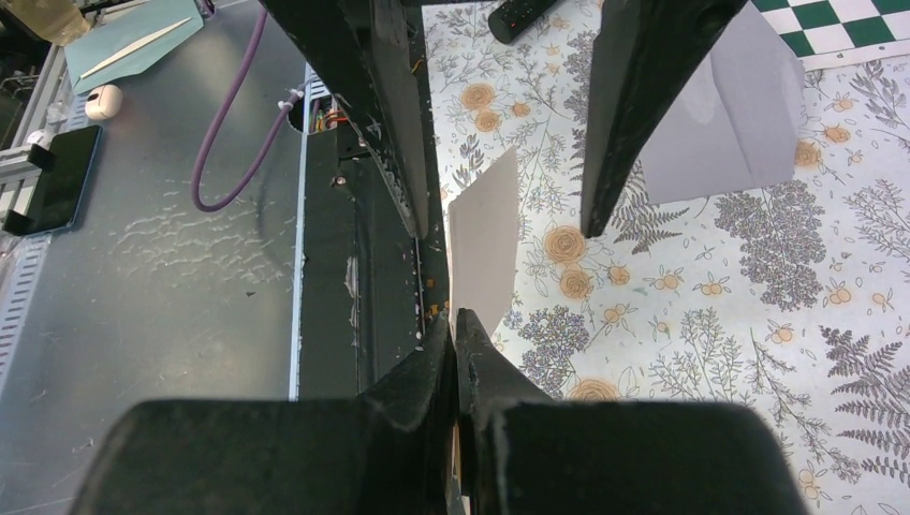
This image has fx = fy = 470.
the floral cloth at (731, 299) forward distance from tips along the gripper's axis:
15 cm.
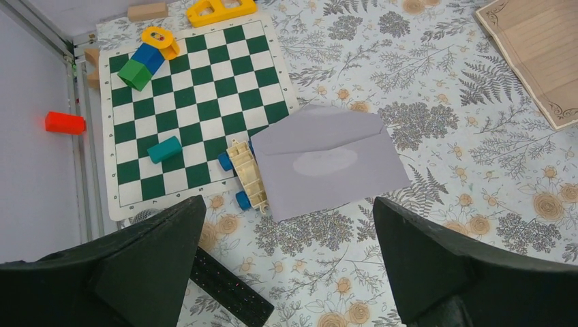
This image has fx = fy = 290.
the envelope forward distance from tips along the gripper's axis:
19 cm.
